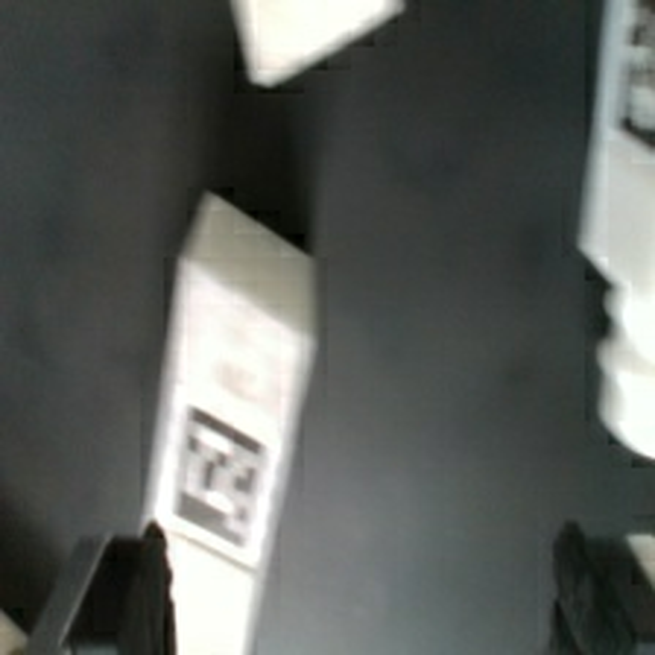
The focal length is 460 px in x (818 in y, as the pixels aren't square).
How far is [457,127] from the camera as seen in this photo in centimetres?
13.0

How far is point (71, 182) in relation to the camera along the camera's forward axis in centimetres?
13.1

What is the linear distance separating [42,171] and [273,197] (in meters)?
0.065

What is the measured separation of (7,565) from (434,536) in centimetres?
14.9

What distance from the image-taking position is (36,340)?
0.465 feet

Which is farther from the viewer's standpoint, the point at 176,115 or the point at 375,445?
the point at 375,445

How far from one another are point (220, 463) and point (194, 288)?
0.091 feet

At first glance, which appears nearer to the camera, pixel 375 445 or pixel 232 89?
pixel 232 89

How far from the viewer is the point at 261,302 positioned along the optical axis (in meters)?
0.111

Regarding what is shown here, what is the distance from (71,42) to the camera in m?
0.122

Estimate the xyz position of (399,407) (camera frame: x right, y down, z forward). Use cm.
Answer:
(2.2, 1.6, 15.0)

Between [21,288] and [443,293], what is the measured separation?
126 millimetres

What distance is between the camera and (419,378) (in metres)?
0.148

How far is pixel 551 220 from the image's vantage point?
5.40 inches

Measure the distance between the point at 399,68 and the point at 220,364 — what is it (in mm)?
65

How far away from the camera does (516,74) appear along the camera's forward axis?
0.419ft

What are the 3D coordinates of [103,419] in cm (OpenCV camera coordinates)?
(-7.3, 1.7, 14.8)

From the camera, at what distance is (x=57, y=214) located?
0.133 metres

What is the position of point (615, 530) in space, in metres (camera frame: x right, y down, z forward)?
(0.100, 0.041, 0.163)
